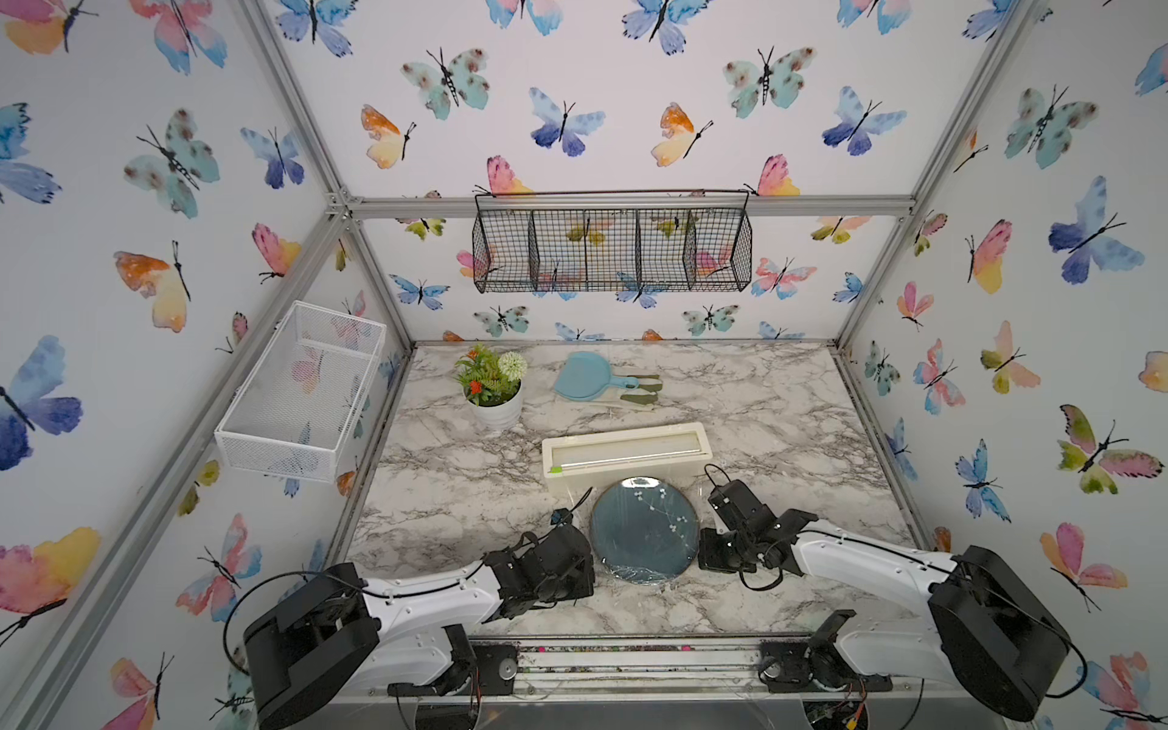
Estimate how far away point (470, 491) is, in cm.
96.2
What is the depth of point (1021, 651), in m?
0.44
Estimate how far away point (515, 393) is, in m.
0.98
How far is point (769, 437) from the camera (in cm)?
105.3
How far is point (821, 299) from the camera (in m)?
1.17
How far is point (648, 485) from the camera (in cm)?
94.5
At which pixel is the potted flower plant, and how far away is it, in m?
(491, 384), 0.904 m
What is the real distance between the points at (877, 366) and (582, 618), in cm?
90.4
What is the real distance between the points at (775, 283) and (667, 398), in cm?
39.3
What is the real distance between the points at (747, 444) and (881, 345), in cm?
43.5
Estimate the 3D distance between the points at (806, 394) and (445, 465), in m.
0.87
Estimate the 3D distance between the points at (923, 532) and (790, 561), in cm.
53.7
